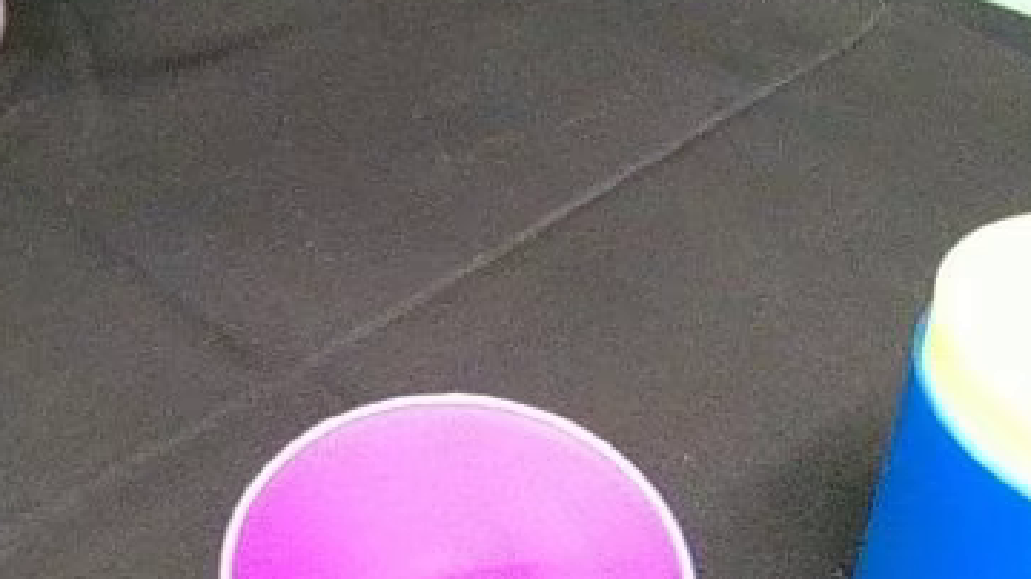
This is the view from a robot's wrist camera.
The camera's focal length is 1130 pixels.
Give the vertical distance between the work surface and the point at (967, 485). 7.6 cm
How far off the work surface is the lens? 21.0 cm
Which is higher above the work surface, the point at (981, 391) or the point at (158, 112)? the point at (981, 391)
